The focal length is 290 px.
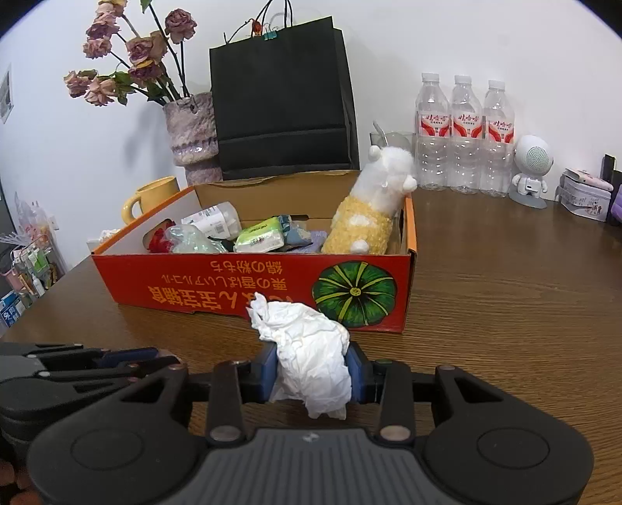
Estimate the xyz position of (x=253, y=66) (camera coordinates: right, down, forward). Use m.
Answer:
(-0.105, -0.385, 0.408)

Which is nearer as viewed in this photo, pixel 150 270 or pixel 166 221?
pixel 150 270

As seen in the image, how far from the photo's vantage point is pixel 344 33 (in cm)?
41.0

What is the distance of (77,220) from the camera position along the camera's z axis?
1.02 meters

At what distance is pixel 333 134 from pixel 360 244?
29.6cm

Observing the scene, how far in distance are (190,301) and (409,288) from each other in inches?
7.51

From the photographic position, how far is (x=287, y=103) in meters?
0.43

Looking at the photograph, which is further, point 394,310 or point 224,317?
point 224,317

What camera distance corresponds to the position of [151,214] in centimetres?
35.4

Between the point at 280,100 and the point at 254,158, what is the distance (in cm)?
12.4

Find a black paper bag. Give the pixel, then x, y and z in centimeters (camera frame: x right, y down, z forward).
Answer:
[283,97], at (-4.9, -31.6, 42.7)

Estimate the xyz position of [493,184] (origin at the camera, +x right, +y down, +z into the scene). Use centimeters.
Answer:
(35.4, -18.6, 46.2)

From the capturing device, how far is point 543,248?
0.972 ft

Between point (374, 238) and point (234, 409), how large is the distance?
0.20 m

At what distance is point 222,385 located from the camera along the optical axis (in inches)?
3.02

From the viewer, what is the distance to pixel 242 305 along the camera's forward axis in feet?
0.78

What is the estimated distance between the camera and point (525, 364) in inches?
6.65

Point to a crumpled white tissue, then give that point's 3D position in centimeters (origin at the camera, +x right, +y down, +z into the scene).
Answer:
[307, 361], at (-0.2, 3.6, 12.7)

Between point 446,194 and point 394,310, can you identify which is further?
point 446,194
